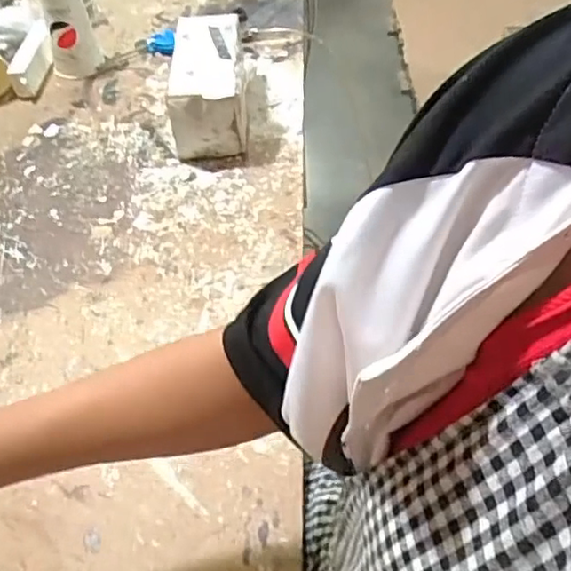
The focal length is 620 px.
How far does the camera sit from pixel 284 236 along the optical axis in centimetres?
80.4

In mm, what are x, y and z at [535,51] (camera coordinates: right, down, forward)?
(90, -85, 228)

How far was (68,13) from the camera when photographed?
1.006 m

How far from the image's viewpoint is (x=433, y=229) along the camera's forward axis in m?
0.262

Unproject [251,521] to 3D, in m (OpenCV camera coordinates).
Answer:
(-0.032, 0.214, 0.573)

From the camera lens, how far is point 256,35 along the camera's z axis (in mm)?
1141

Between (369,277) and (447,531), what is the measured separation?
0.356 ft

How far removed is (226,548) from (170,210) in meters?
0.459

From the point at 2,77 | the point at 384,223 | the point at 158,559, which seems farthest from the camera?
the point at 2,77

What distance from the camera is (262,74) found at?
107.1cm

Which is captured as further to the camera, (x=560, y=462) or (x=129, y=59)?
(x=129, y=59)

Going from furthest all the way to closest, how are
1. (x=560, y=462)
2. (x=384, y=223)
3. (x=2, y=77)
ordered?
(x=2, y=77)
(x=384, y=223)
(x=560, y=462)

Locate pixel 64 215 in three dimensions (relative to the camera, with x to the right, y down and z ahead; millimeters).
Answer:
(-311, -99, 845)

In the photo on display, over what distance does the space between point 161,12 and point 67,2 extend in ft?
1.022

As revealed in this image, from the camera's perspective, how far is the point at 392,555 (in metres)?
0.278

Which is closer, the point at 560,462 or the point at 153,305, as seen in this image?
the point at 560,462

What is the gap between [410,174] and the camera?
26.5cm

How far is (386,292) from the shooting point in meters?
0.284

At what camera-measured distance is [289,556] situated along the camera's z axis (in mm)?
555

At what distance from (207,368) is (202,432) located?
44mm

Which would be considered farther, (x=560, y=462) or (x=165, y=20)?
(x=165, y=20)

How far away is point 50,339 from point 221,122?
377mm

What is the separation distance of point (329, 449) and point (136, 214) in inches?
22.27
